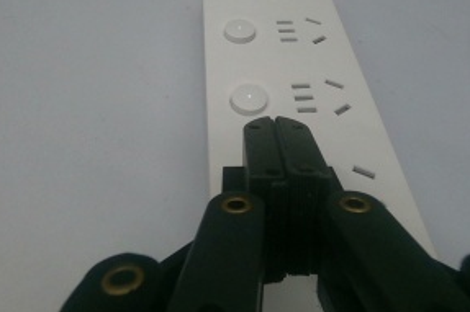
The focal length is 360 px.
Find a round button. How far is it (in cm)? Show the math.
Location: (248, 100)
Opposite edges: (230, 99), (267, 99)
Span in pixels = 267 - 230 = 37 px
Physical span ~ 1.5 cm
Depth = focal length * physical span / span in pixels = 360 * 1.5 / 37 = 14.6 cm
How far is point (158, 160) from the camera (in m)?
0.159
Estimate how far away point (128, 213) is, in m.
0.143
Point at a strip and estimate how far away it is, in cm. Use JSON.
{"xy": [280, 35], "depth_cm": 16.7}
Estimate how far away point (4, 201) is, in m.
0.143
